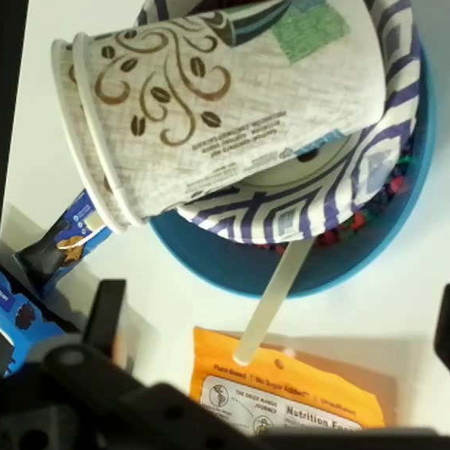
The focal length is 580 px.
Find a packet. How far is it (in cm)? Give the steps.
Pixel: (271, 395)
Opposite edges: (192, 373), (387, 421)
Size in the image = √((387 - 192)² + (421 - 373)²) = 201 px
Real size ≈ 14.0 cm
Distance = focal length × real size / size in the image = 580 × 14.0 / 201 = 40.4 cm
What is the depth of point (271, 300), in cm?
29.5
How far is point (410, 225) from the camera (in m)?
0.323
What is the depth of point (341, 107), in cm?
23.6
